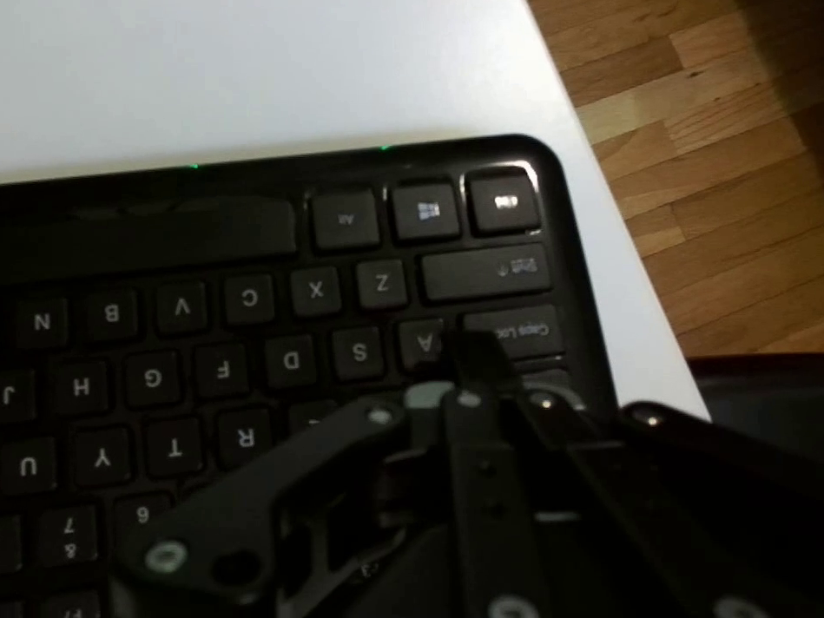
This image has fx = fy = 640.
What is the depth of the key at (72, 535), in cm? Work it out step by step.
Physical span: about 1.5 cm
Opposite edges: (38, 540), (96, 532)
Span in pixels = sqrt((96 - 38)^2 + (540 - 532)^2) = 59 px
Distance = focal length * physical span / span in pixels = 640 * 1.5 / 59 = 16.3 cm
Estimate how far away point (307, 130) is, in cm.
20.6
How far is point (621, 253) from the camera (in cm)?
20.4
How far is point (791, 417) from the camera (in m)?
0.258
